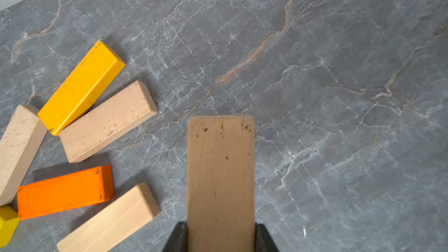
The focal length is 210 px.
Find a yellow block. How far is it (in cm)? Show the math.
Location: (99, 67)
Edge pixels: (48, 128), (113, 51)
Size in the image = √((113 - 48)² + (128 - 51)²) = 101 px
True size ≈ 9.0 cm
Depth = focal length × true size / size in the image = 210 × 9.0 / 101 = 18.7 cm
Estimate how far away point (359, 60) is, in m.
0.166
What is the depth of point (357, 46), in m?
0.168
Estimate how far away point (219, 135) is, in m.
0.083
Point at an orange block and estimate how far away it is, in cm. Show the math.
Location: (83, 188)
Edge pixels: (17, 203), (112, 181)
Size in the image = √((112 - 17)² + (203 - 181)²) = 98 px
True size ≈ 9.0 cm
Depth = focal length × true size / size in the image = 210 × 9.0 / 98 = 19.3 cm
